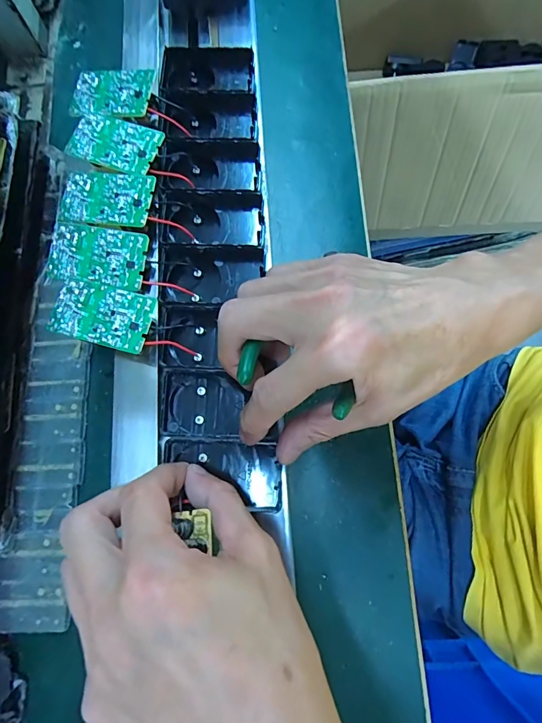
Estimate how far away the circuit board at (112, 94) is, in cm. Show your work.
Endpoints: (73, 94), (151, 94)
Real size ≈ 5.6 cm
Size in pixels = 151 - 73 = 78 px
Focal length ≈ 400 px
Depth = focal length · real size / size in pixels = 400 · 5.6 / 78 = 28.7 cm
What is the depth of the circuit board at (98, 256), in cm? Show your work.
Endpoints: (50, 248), (145, 262)
Real size ≈ 6.3 cm
Size in pixels = √((145 - 50)² + (262 - 248)²) = 96 px
Depth = focal length · real size / size in pixels = 400 · 6.3 / 96 = 26.2 cm
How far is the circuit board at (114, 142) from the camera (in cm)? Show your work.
Endpoints: (73, 130), (156, 155)
Real size ≈ 6.0 cm
Size in pixels = √((156 - 73)² + (155 - 130)²) = 87 px
Depth = focal length · real size / size in pixels = 400 · 6.0 / 87 = 27.6 cm
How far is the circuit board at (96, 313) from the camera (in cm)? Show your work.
Endpoints: (55, 302), (150, 328)
Real size ≈ 6.1 cm
Size in pixels = √((150 - 55)² + (328 - 302)²) = 98 px
Depth = focal length · real size / size in pixels = 400 · 6.1 / 98 = 24.9 cm
